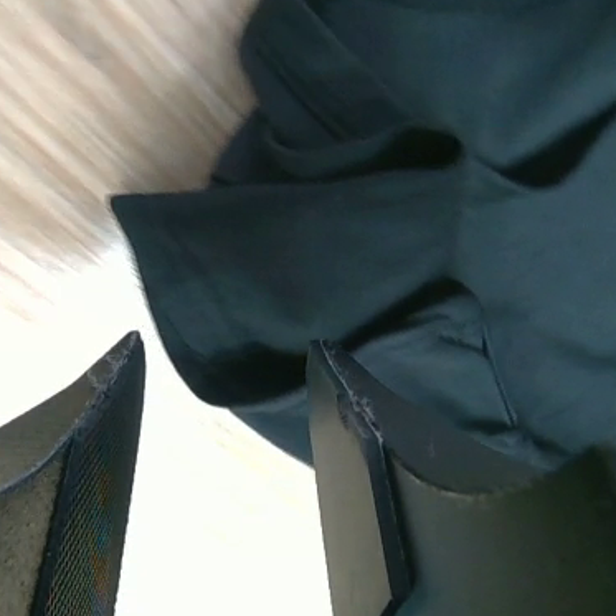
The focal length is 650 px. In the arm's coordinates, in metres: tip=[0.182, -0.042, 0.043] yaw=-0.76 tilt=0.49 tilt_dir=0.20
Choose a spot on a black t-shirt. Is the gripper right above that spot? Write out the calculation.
Black t-shirt: pixel (494, 180)
Spot straight below the gripper: (207, 313)
Offset right in the image: about 0.069 m
Offset up in the image: about 0.033 m
Image right, in the arm's axes = (cos(yaw), sin(yaw)) = (cos(-0.76), sin(-0.76)) = (0.725, -0.689)
Image up, in the arm's axes = (-sin(yaw), cos(yaw)) = (0.689, 0.725)
Move = offset right * image right + offset up * image up = 0.069 * (0.725, -0.689) + 0.033 * (0.689, 0.725) = (0.073, -0.024) m
Target = tip + move = (0.182, -0.042) + (0.073, -0.024) = (0.255, -0.066) m
Distance to move = sqrt(0.073^2 + (-0.024)^2) = 0.077 m
Lined up (within 0.02 m)? 0.077 >= 0.02, so no
